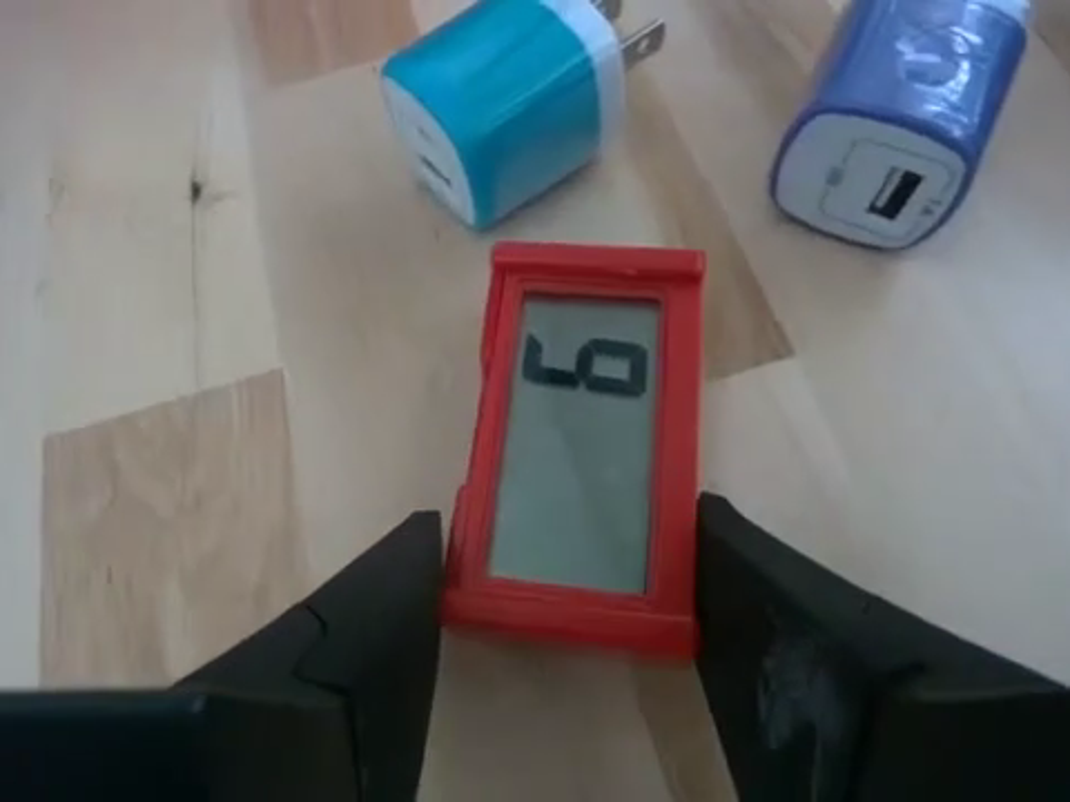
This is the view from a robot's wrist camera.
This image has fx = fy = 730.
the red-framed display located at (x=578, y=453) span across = 3.0 cm
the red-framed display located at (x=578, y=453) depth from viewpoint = 9.9 cm
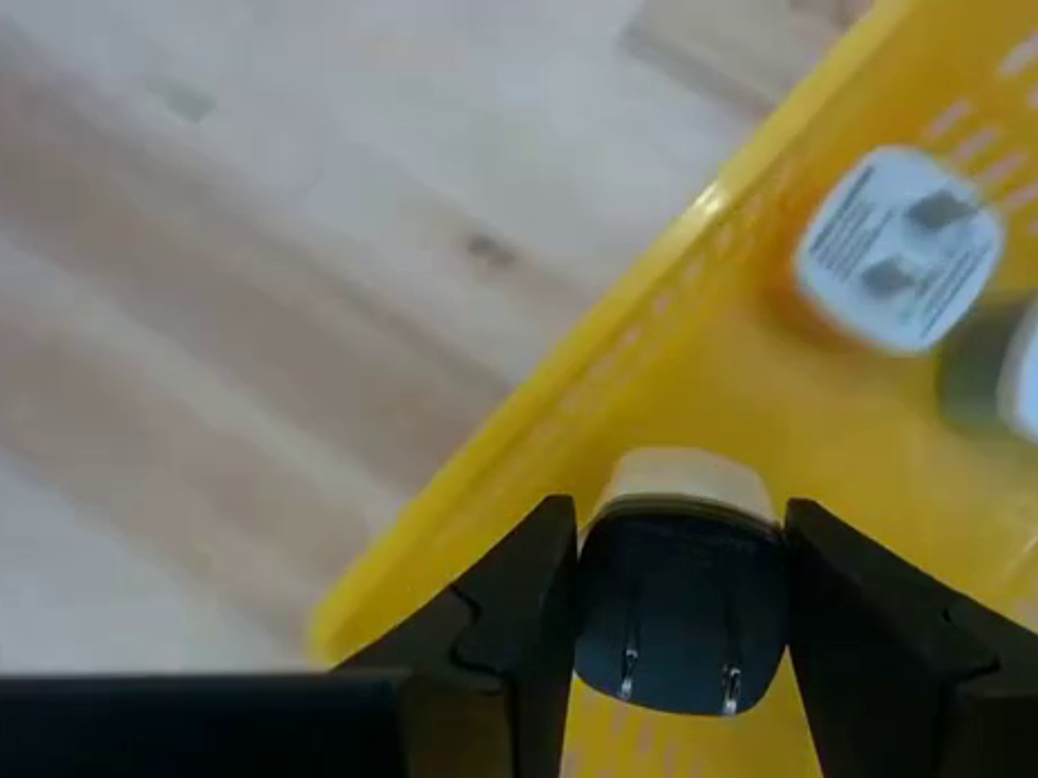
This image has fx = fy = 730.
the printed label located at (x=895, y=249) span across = 3.0 cm
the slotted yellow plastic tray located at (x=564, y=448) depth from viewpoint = 16.0 cm
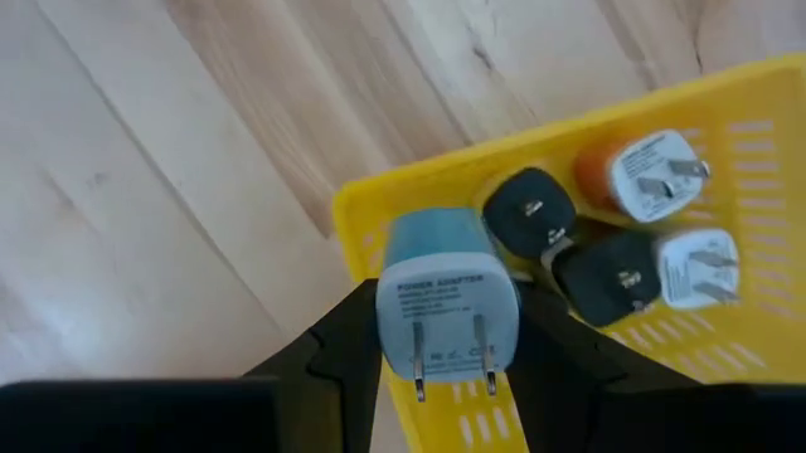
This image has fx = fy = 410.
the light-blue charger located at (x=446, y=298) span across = 3.0 cm
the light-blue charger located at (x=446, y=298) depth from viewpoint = 8.5 cm
